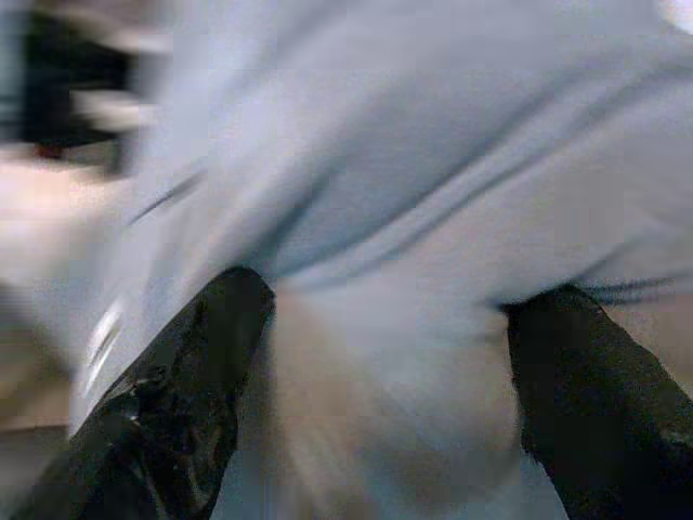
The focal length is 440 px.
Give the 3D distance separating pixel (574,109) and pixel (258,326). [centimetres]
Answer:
approximately 7.8 cm
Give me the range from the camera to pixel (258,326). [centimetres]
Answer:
approximately 9.6 cm
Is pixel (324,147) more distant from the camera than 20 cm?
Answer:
no
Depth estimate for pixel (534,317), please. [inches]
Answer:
approximately 3.3 in
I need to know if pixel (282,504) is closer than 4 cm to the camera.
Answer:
no
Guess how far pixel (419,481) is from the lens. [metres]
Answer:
approximately 0.087 m
